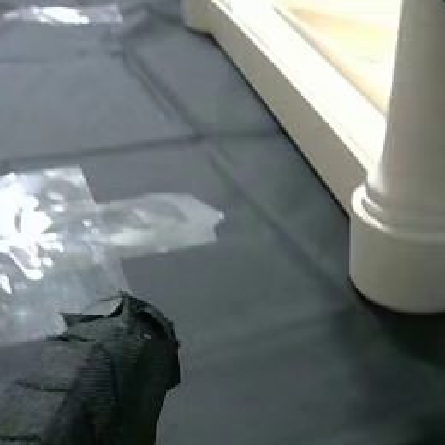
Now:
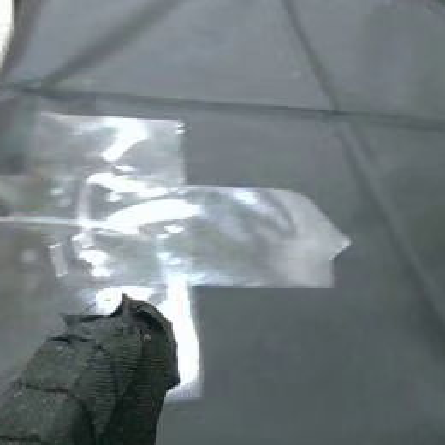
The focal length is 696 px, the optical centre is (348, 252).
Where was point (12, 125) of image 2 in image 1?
out of view
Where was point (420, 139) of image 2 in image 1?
[266, 143]
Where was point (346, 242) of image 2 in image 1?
[221, 214]
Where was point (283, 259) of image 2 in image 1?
[178, 233]
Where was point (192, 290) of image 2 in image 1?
[118, 261]
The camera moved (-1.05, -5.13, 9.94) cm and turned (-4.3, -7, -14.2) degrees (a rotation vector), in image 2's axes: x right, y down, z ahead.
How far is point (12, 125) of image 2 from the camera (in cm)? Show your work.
Match in image 1: out of view, so can't triangulate
Depth ≈ 27.2 cm
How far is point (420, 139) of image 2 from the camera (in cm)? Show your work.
Match in image 1: (266, 143)
Lens distortion: small
With the camera's turn undone = (266, 143) rotated by (4.3, 7, 14.2) degrees = (386, 83)
Shift in y = 83 − 139 = -56 px
Pixels from centre = 83 − 252 = -169 px
Depth = (focal length × move down − pixels from centre × move ahead) / shift = (696 × (-5.13) − (-169) × 9.94) / (-56) = (-3570.48 − (-1679.86)) / (-56) = -1890.62 / (-56) = 33.8 cm
